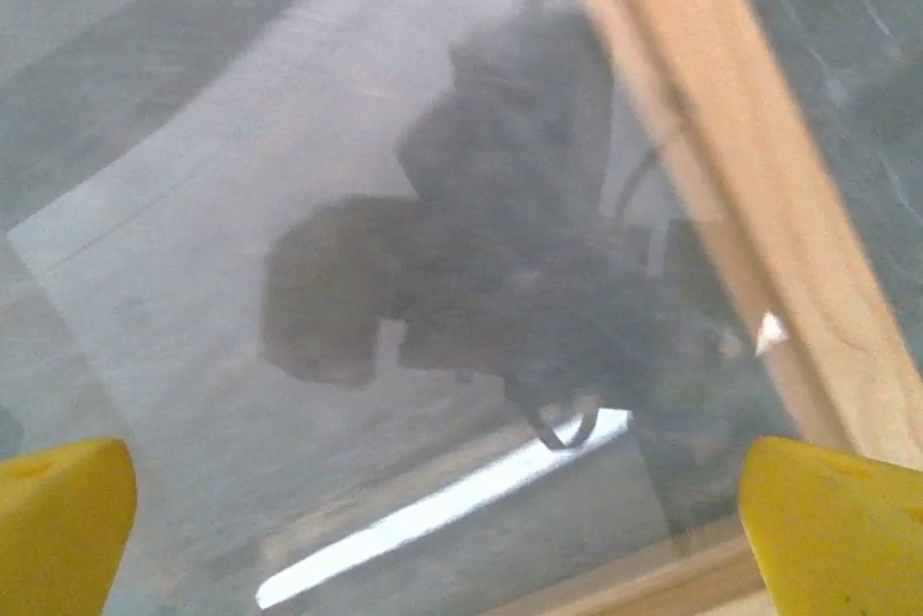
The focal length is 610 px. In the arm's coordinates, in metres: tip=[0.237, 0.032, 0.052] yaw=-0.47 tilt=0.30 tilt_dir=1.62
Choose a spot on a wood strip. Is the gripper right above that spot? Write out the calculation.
Wood strip: pixel (707, 138)
Spot straight below the gripper: (464, 370)
Offset right in the image ≈ 0.046 m
Offset up in the image ≈ 0.049 m
Image right, in the arm's axes = (cos(yaw), sin(yaw)) = (cos(-0.47), sin(-0.47)) = (0.892, -0.453)
Image up, in the arm's axes = (-sin(yaw), cos(yaw)) = (0.453, 0.892)
Move = offset right × image right + offset up × image up = 0.046 × (0.892, -0.453) + 0.049 × (0.453, 0.892) = (0.063, 0.023) m
Target = tip + move = (0.237, 0.032) + (0.063, 0.023) = (0.300, 0.055) m
Distance to move = √(0.063² + 0.023²) = 0.067 m
Lined up (within 0.02 m)? 0.067 ≥ 0.02, so no
